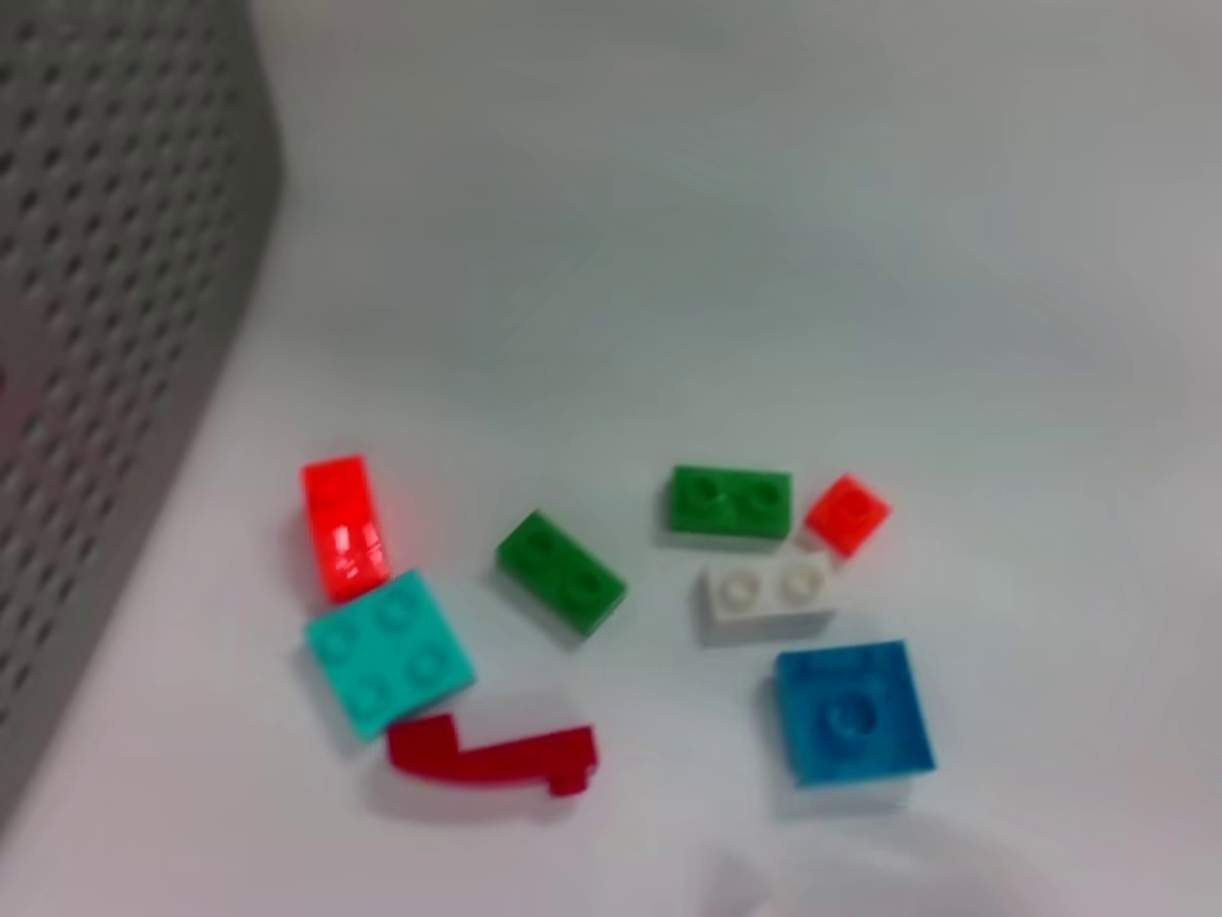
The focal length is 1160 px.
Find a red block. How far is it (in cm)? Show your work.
Pixel: (350, 553)
Edge pixels: (329, 461), (360, 594)
Span in the image = √((360 - 329)² + (594 - 461)²) = 137 px
Physical span ≈ 3.4 cm
Depth = focal length × physical span / span in the image = 1160 × 3.4 / 137 = 28.8 cm
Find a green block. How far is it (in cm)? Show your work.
Pixel: (548, 564)
Edge pixels: (512, 533), (607, 613)
Span in the image = √((607 - 512)² + (613 - 533)²) = 124 px
Physical span ≈ 3.1 cm
Depth = focal length × physical span / span in the image = 1160 × 3.1 / 124 = 29.0 cm
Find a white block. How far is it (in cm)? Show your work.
Pixel: (749, 591)
Edge pixels: (706, 595), (833, 581)
Span in the image = √((833 - 706)² + (595 - 581)²) = 128 px
Physical span ≈ 3.2 cm
Depth = focal length × physical span / span in the image = 1160 × 3.2 / 128 = 29.0 cm
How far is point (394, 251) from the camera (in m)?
0.333
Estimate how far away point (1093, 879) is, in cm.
27.4
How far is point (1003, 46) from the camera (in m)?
0.371
